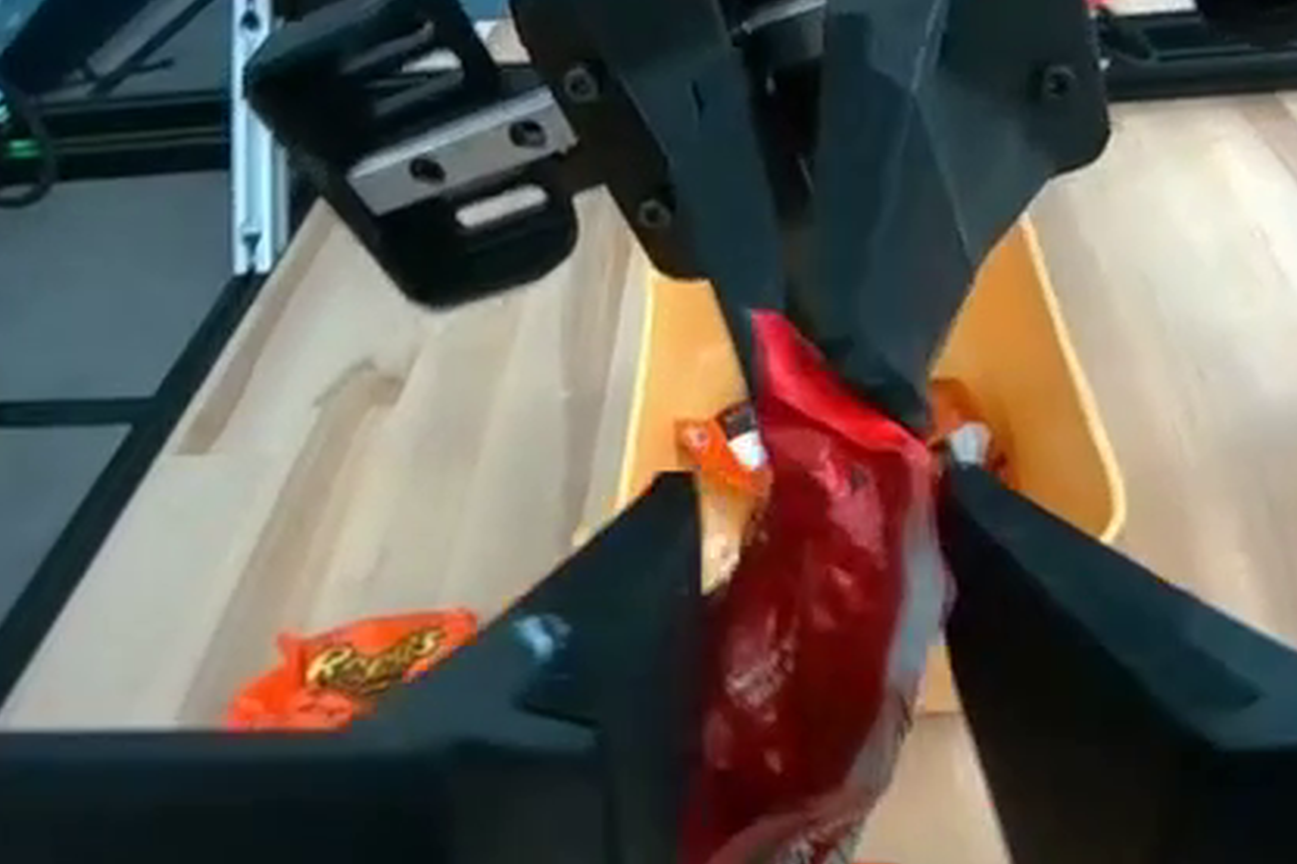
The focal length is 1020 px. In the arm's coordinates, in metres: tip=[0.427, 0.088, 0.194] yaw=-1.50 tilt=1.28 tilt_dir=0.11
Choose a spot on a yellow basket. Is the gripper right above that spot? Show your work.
Yellow basket: at (1011, 357)
Where the gripper would land: (845, 522)
Offset right in the picture ≈ 0.065 m
Offset up in the picture ≈ 0.206 m
Picture right, in the arm's axes = (cos(yaw), sin(yaw)) = (cos(-1.50), sin(-1.50)) = (0.071, -0.997)
Picture up, in the arm's axes = (-sin(yaw), cos(yaw)) = (0.997, 0.071)
Move = offset right × picture right + offset up × picture up = 0.065 × (0.071, -0.997) + 0.206 × (0.997, 0.071) = (0.210, -0.050) m
Goal = tip + move = (0.427, 0.088) + (0.210, -0.050) = (0.637, 0.038) m
Distance to move = √(0.210² + (-0.050)²) = 0.216 m
Lined up (within 0.02 m)? 0.216 ≥ 0.02, so no
